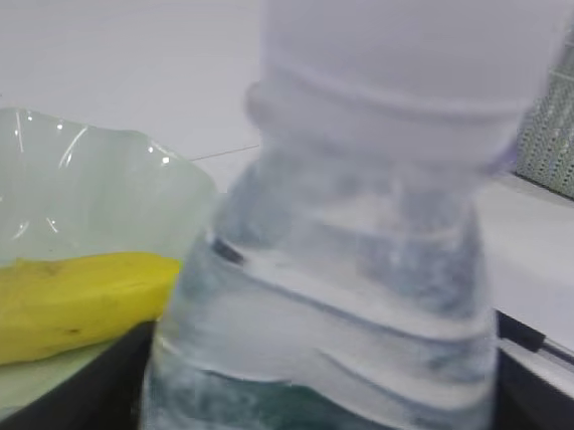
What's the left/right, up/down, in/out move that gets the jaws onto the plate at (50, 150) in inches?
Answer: left by 5.4 in, up by 0.5 in and forward by 6.7 in
